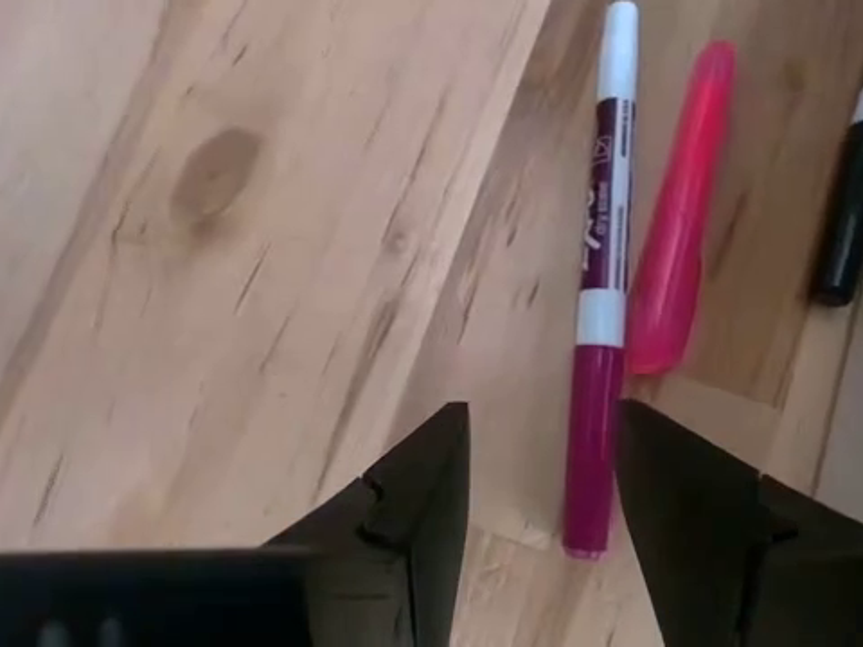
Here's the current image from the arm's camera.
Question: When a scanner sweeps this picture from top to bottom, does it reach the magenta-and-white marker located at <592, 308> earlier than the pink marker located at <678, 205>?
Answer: no

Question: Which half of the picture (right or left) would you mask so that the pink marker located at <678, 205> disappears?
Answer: right

